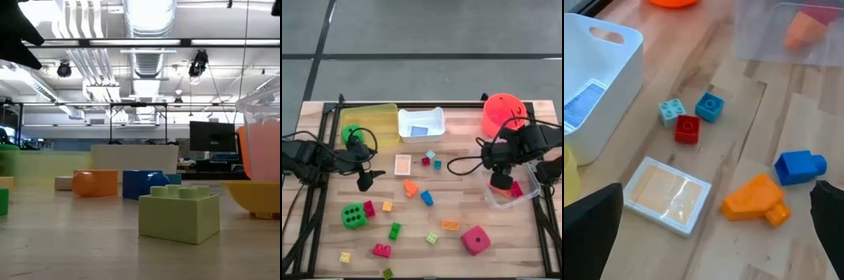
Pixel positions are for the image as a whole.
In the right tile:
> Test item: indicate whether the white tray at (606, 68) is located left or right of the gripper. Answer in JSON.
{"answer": "left"}
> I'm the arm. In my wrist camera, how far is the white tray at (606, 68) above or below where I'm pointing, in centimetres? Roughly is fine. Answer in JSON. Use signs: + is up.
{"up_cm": 3}
